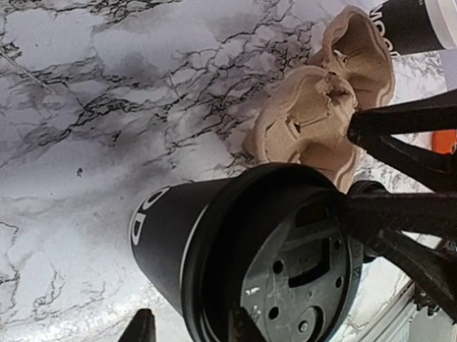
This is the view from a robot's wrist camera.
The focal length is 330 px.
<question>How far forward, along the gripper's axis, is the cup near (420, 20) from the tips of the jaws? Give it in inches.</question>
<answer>9.7</answer>
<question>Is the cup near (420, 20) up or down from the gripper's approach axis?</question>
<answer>up</answer>
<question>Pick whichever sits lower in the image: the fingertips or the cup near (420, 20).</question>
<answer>the fingertips</answer>
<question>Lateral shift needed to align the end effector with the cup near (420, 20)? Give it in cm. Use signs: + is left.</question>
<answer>-24.3</answer>
